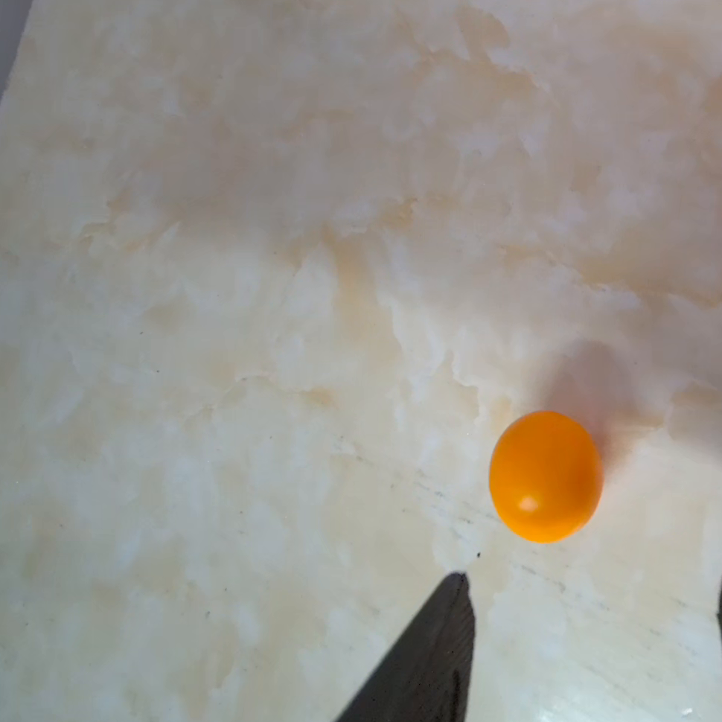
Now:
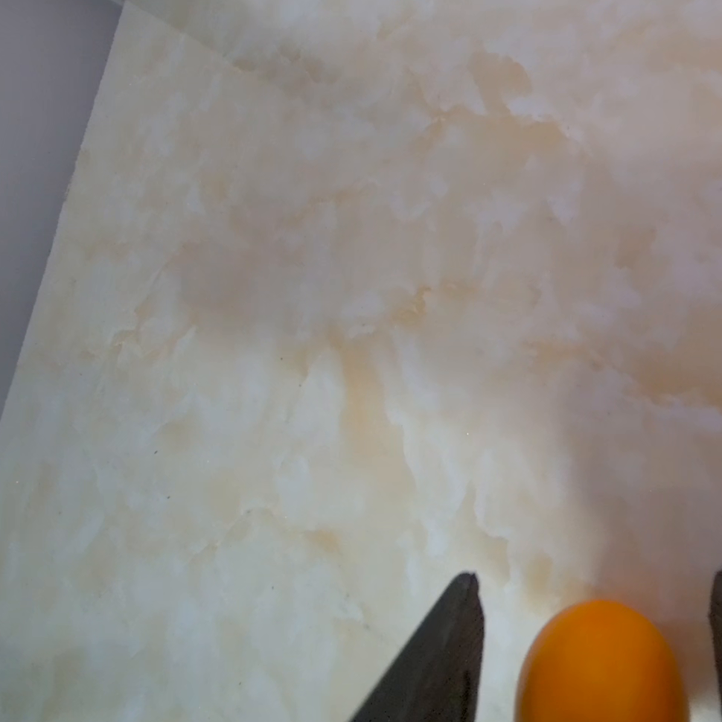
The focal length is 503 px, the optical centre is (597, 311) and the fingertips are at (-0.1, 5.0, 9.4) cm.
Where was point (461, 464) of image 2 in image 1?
[442, 335]
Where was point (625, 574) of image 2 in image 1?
[564, 403]
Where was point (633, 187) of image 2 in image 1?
[587, 133]
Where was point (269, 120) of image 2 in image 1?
[255, 35]
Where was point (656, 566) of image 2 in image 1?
[586, 397]
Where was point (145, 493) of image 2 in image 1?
[131, 369]
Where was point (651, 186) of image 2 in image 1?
[600, 133]
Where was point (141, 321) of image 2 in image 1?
[115, 214]
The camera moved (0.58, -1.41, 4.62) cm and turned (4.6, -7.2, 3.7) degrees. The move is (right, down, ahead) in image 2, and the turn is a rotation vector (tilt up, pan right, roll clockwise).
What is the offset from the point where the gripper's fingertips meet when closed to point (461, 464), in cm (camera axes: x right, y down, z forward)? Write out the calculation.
Match in image 1: (442, 335)
Lens distortion: small, but non-square pixels can throw off triangulation
Estimated depth ≈ 13.8 cm
Right of the camera ≈ -3.7 cm
Down from the camera ≈ 3.9 cm
Offset = (right, down, depth) - fingertips = (-3.7, 3.9, 13.8) - (-0.1, 5.0, 9.4) = (-3.6, -1.1, 4.4) cm
Is that point where the fingertips would close? no
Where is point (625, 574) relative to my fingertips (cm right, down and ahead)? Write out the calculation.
Match in image 1: (564, 403)
Lens distortion: small
Without the rotation = (564, 403) rotated by (-4.6, 7.2, -3.7) degrees = (635, 445)
Shift in y = 445 - 574 = -129 px
Pixels from centre = 445 - 311 = 134 px
Depth = (focal length · move down - pixels from centre · move ahead) / shift = (503 · (-1.41) - 134 · 4.62) / (-129) = (-709.23 - 619.08) / (-129) = -1328.31 / (-129) = 10.3 cm
Right of the camera ≈ 0.6 cm
Down from the camera ≈ 5.1 cm
Offset = (right, down, depth) - fingertips = (0.6, 5.1, 10.3) - (-0.1, 5.0, 9.4) = (0.7, 0.1, 0.9) cm
Is that point where the fingertips would close? maybe
